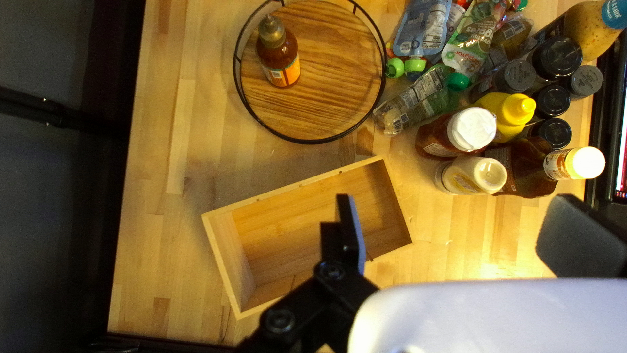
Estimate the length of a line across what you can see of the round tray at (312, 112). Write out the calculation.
True size: about 24.3 cm
Opposite edges: (233, 72), (384, 72)
Size in pixels = 384 - 233 = 151 px
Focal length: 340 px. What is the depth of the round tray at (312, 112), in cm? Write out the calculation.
Distance from the camera = focal length * true size / size in pixels = 340 * 24.3 / 151 = 54.7 cm
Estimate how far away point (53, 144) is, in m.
0.617
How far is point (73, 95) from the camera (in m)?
0.663
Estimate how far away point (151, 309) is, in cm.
57.5
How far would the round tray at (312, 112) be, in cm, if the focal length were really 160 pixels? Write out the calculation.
Distance from the camera = focal length * true size / size in pixels = 160 * 24.3 / 151 = 25.7 cm
